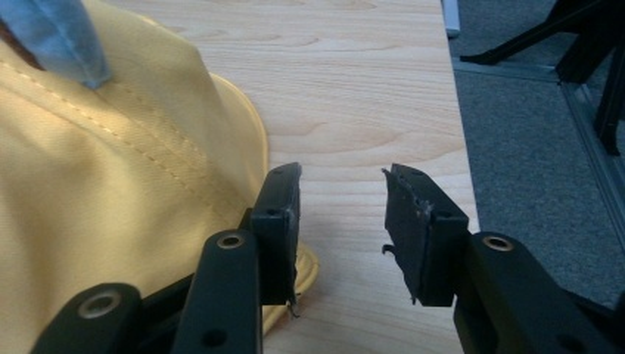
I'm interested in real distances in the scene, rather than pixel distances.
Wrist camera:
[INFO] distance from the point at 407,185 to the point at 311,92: 6 inches
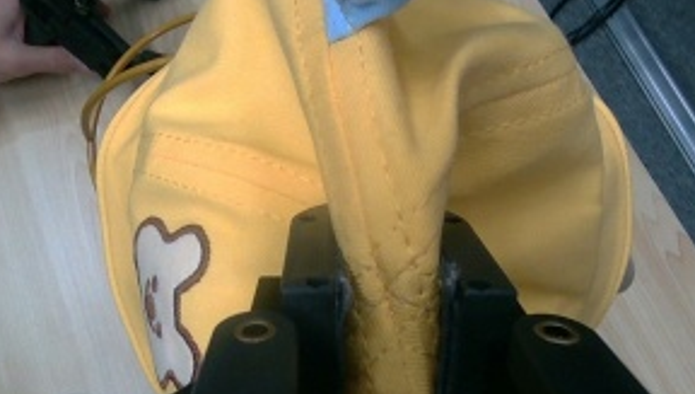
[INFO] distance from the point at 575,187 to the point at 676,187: 49 inches
